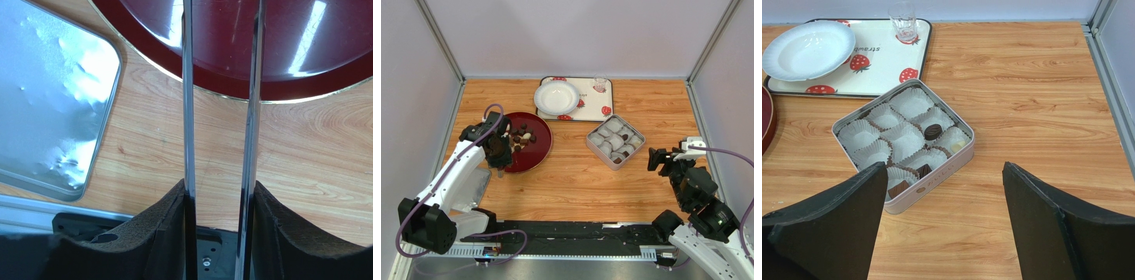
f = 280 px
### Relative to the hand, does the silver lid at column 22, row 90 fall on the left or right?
Left

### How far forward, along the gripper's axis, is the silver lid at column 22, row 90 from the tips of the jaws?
11.4 cm

